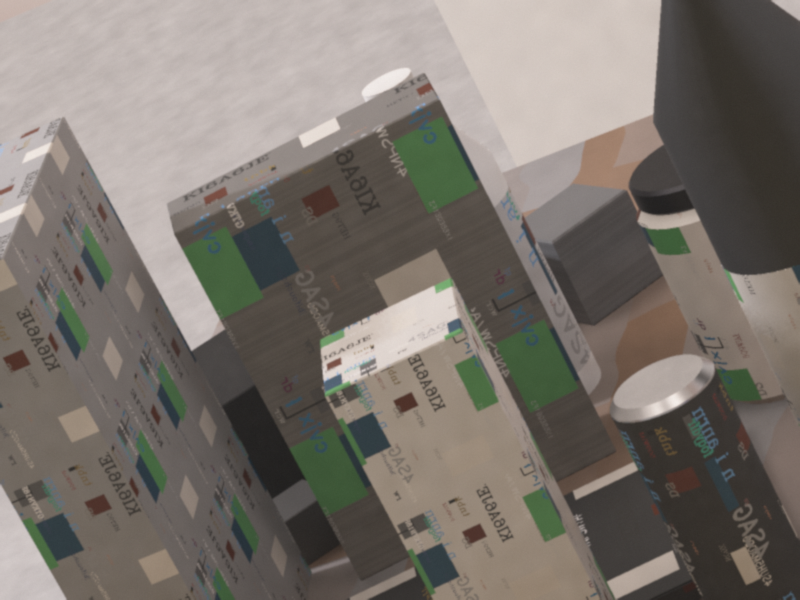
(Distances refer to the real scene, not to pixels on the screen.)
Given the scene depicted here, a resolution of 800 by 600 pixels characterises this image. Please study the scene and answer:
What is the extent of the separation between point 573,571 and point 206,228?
13.08 inches

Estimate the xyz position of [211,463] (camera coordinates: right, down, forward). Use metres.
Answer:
(-0.100, 0.086, 1.887)

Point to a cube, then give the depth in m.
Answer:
[594, 249], 2.107 m

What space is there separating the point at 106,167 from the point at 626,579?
3.899m

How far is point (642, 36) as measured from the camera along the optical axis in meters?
3.294

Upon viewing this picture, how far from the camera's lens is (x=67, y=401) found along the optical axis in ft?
5.685

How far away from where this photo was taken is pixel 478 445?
1619 millimetres

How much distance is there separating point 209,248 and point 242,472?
0.135m

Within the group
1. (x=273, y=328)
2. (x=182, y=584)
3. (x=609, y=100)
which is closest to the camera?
(x=182, y=584)

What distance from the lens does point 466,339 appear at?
5.252ft

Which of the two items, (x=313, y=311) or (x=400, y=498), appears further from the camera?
(x=313, y=311)

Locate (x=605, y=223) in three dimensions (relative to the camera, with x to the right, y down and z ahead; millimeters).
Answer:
(121, -45, 2109)

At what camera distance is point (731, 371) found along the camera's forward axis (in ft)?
6.231

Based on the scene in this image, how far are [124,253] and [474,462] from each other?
33.7 centimetres

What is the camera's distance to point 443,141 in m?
1.872

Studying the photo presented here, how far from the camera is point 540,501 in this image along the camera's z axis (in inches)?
64.16

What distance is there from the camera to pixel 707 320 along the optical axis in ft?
6.195

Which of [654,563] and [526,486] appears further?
[654,563]
